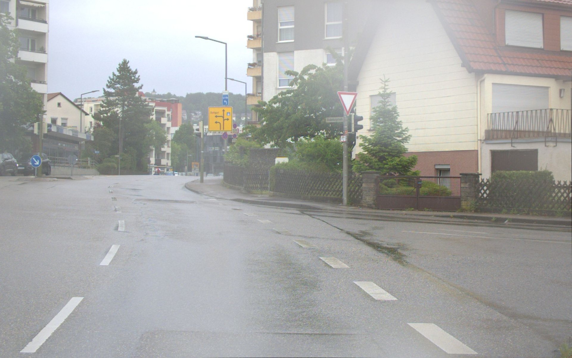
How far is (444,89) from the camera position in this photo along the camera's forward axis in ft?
114

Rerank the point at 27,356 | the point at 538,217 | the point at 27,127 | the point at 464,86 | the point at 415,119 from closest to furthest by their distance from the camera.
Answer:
the point at 27,356
the point at 538,217
the point at 464,86
the point at 415,119
the point at 27,127

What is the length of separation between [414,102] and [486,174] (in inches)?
309

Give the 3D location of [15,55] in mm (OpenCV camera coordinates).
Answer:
(-19323, -8581, 73372)

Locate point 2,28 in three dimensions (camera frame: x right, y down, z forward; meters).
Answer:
(-19.81, -10.23, 71.80)

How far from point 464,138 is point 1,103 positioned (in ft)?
152

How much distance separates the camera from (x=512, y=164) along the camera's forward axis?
31791 mm

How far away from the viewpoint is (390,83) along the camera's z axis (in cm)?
3752

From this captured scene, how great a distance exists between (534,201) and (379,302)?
17.8 meters

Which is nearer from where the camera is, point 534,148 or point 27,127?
point 534,148

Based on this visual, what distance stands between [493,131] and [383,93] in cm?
637

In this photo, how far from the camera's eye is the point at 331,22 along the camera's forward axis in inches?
2484

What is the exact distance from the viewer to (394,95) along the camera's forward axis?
107 ft

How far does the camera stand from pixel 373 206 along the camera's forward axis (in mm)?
31098

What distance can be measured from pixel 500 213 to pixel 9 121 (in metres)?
52.9

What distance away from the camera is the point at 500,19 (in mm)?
33816

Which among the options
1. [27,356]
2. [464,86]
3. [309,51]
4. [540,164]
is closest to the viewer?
[27,356]

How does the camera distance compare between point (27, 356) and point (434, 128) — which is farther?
point (434, 128)

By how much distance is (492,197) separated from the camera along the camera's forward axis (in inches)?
1132

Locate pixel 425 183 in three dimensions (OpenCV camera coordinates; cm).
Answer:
(416, 24, 3003)

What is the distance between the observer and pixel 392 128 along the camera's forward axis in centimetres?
3201

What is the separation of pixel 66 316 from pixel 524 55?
1043 inches

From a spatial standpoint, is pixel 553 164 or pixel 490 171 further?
pixel 490 171
